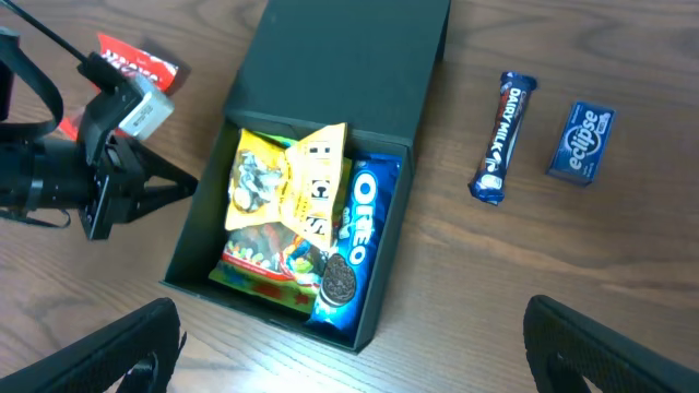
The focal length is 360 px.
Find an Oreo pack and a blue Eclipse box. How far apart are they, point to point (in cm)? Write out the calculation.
Oreo pack: at (339, 306), depth ≈ 31.0 cm
Blue Eclipse box: at (576, 159), depth ≈ 33.5 cm
Offset across the image ≈ 26.0 cm
Depth offset = 33.5 - 31.0 = 2.5 cm
Total distance = sqrt(offset across the image^2 + depth offset^2) = sqrt(26.0^2 + 2.5^2) = 26.1 cm
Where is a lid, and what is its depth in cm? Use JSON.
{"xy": [335, 69], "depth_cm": 35.1}
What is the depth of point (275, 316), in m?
0.328
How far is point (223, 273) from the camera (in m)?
0.372
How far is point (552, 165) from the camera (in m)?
0.342
